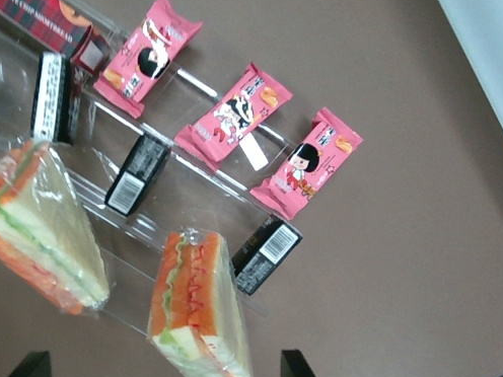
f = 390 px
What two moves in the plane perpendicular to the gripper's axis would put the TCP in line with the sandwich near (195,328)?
Right: 0.4 inches and down: 1.0 inches
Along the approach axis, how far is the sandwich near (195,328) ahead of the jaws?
3.4 inches
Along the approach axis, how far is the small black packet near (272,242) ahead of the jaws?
7.8 inches
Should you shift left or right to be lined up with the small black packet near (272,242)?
Right
